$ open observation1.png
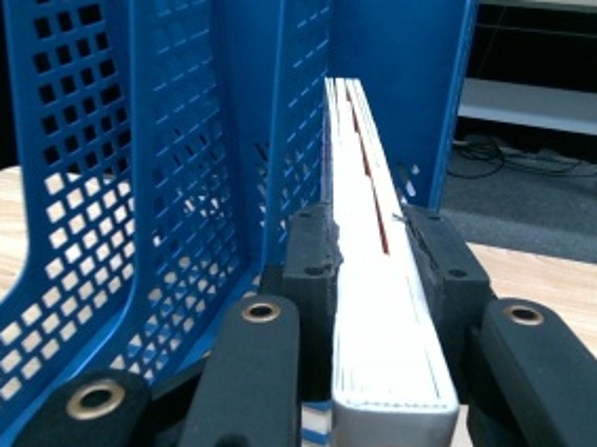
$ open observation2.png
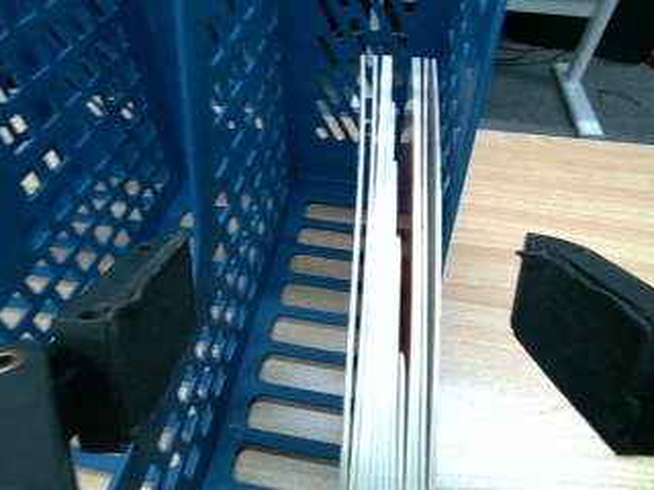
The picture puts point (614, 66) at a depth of 66.8 inches.
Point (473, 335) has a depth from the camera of 9.8 inches.
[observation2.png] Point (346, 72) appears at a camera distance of 9.6 inches.
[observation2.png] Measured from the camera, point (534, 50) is 70.0 inches away.
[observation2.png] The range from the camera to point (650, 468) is 8.1 inches.
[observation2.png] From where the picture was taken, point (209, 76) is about 5.5 inches away.
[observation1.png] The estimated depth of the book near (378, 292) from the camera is 3.4 inches.
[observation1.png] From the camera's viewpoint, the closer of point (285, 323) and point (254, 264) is point (285, 323).
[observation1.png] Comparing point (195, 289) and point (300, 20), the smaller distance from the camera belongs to point (300, 20).
